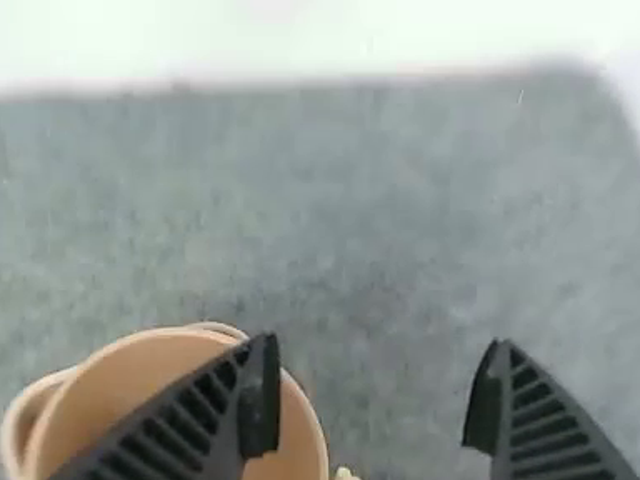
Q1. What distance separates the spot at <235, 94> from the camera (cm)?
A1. 47.5 cm

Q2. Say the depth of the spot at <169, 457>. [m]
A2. 0.100 m

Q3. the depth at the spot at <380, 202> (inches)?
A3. 18.0 in

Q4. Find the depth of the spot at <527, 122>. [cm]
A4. 51.8 cm

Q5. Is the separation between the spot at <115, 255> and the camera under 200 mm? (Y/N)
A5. N

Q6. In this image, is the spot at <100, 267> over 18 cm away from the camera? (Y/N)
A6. Y

